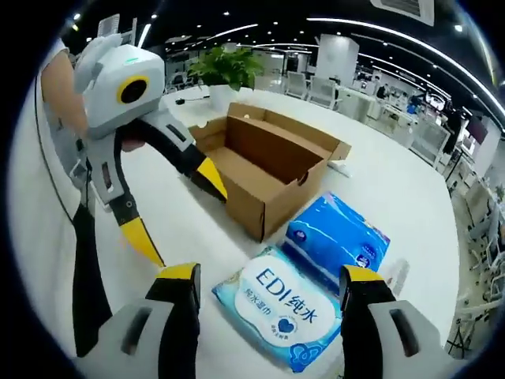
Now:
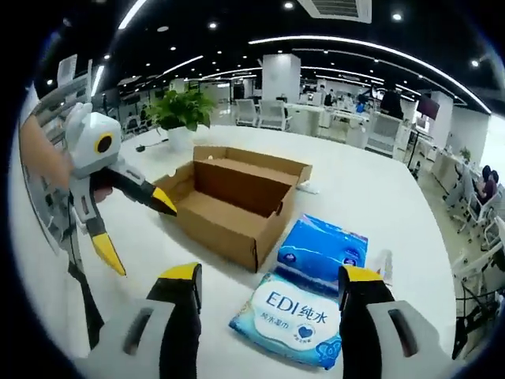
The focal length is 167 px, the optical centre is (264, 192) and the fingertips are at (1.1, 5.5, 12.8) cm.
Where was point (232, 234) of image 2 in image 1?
[244, 194]
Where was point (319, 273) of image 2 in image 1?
[326, 263]
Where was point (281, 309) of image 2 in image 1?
[269, 291]
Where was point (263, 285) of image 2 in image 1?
[261, 258]
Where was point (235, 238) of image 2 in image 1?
[246, 199]
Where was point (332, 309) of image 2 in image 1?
[326, 309]
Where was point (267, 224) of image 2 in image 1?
[283, 191]
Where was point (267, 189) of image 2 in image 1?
[296, 156]
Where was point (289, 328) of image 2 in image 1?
[270, 315]
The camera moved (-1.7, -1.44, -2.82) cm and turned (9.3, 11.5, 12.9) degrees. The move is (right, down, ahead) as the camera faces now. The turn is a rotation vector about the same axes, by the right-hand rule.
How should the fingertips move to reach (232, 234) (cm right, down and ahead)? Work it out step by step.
Same point in image 1: (244, 194)
Lens distortion: small
With the camera's turn undone = (244, 194) rotated by (-9.3, -11.5, -12.9) degrees = (212, 231)
Disparity in x = 212 - 232 = -20 px
Pixels from centre = 212 - 264 = -52 px
Depth = (focal length * move right - pixels from centre * move ahead) / disparity = (167 * (-1.7) - (-52) * (-2.82)) / (-20) = (-283.9 - 146.64) / (-20) = -430.54 / (-20) = 21.5 cm
Right of the camera: about -4.3 cm
Down from the camera: about 5.7 cm
Offset = (right, down, depth) - fingertips = (-4.3, 5.7, 21.5) - (1.1, 5.5, 12.8) = (-5.4, 0.2, 8.7) cm
Between the fingers? no
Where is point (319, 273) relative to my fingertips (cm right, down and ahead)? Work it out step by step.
Same point in image 1: (326, 263)
Lens distortion: too large to triangulate
Depth: about 21.0 cm
Right of the camera: about 7.8 cm
Down from the camera: about 11.6 cm
Offset = (right, down, depth) - fingertips = (7.8, 11.6, 21.0) - (1.1, 5.5, 12.8) = (6.7, 6.1, 8.2) cm
Between the fingers? no
